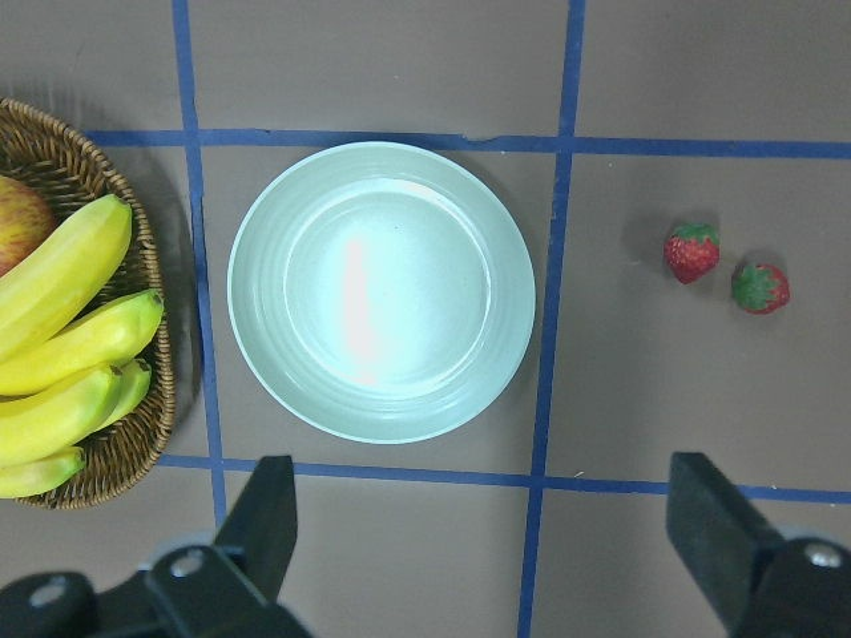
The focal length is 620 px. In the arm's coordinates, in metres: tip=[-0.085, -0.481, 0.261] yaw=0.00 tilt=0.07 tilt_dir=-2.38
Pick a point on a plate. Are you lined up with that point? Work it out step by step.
Plate: pixel (382, 282)
Going straight down, the gripper lands at: (482, 278)
Offset right in the image ≈ -0.066 m
Offset up in the image ≈ -0.002 m
Image right, in the arm's axes = (cos(yaw), sin(yaw)) = (cos(0.00), sin(0.00)) = (1.000, 0.000)
Image up, in the arm's axes = (-sin(yaw), cos(yaw)) = (0.000, 1.000)
Move = offset right · image right + offset up · image up = -0.066 · (1.000, 0.000) + (-0.002) · (0.000, 1.000) = (-0.066, -0.002) m
New position = tip + move = (-0.085, -0.481) + (-0.066, -0.002) = (-0.151, -0.483) m
Distance to move = √((-0.066)² + (-0.002)²) = 0.066 m
Lined up (within 0.02 m)? 0.066 ≥ 0.02, so no
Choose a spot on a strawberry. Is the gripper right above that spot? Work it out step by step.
Strawberry: pixel (693, 253)
Going straight down, the gripper lands at: (482, 278)
Offset right in the image ≈ 0.125 m
Offset up in the image ≈ 0.018 m
Image right, in the arm's axes = (cos(yaw), sin(yaw)) = (cos(0.00), sin(0.00)) = (1.000, 0.000)
Image up, in the arm's axes = (-sin(yaw), cos(yaw)) = (0.000, 1.000)
Move = offset right · image right + offset up · image up = 0.125 · (1.000, 0.000) + 0.018 · (0.000, 1.000) = (0.125, 0.018) m
New position = tip + move = (-0.085, -0.481) + (0.125, 0.018) = (0.040, -0.463) m
Distance to move = √(0.125² + 0.018²) = 0.126 m
Lined up (within 0.02 m)? 0.126 ≥ 0.02, so no
